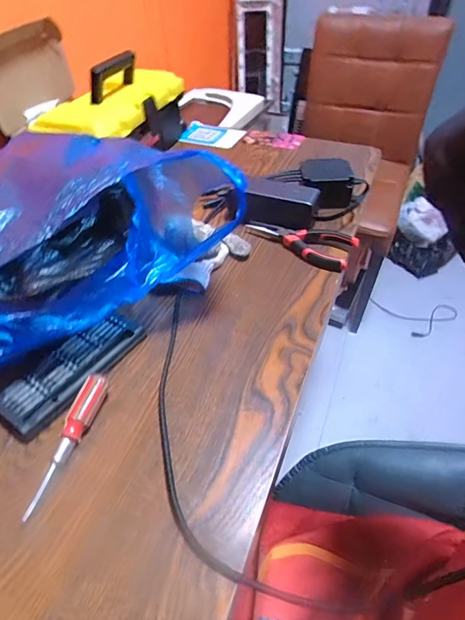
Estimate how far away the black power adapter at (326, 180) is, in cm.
61.3
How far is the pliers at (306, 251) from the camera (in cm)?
55.4
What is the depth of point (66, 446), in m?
0.339
